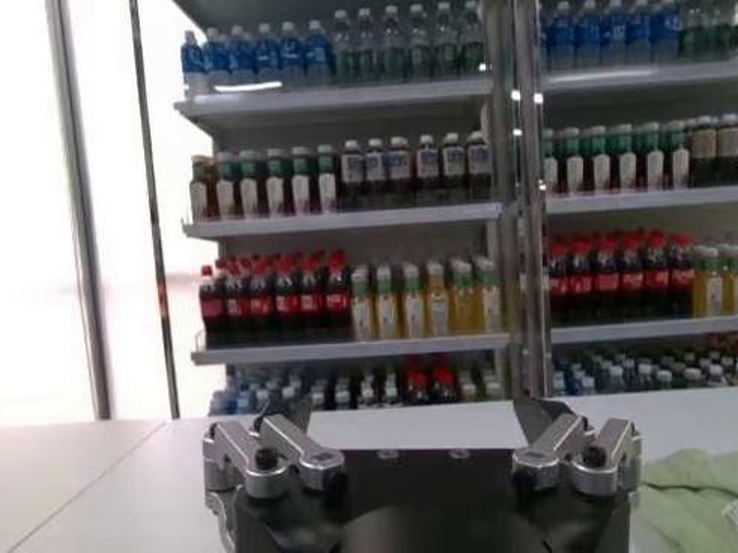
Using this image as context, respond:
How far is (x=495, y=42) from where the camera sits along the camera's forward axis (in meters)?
1.325

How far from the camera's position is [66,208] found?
202.2 cm

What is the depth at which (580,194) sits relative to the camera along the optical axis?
1.362 metres

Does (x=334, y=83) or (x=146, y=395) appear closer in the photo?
(x=334, y=83)

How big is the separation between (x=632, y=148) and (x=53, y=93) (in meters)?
2.096

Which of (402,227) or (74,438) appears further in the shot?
(402,227)

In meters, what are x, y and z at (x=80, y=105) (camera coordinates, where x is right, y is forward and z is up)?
(-1.141, 1.993, 0.674)

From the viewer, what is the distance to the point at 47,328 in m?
2.081

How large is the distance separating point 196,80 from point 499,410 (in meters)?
1.243

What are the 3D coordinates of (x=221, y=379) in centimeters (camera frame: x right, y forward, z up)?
(-57.4, 194.8, -40.2)

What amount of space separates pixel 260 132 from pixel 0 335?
4.766 feet

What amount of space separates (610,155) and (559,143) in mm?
147

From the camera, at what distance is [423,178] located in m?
1.370

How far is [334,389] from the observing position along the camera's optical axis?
1.501 metres

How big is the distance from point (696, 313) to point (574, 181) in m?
0.507

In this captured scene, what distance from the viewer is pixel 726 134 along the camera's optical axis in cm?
132.0

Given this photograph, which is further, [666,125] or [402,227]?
[402,227]

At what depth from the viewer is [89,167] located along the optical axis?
2.015m

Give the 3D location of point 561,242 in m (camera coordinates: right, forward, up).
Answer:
(0.579, 1.471, 0.101)

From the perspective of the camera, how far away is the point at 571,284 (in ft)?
4.407

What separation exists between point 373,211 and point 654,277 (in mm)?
793

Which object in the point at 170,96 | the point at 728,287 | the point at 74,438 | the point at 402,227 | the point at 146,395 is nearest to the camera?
the point at 74,438

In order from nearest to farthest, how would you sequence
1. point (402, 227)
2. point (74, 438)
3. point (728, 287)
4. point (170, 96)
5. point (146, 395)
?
point (74, 438) < point (728, 287) < point (402, 227) < point (170, 96) < point (146, 395)
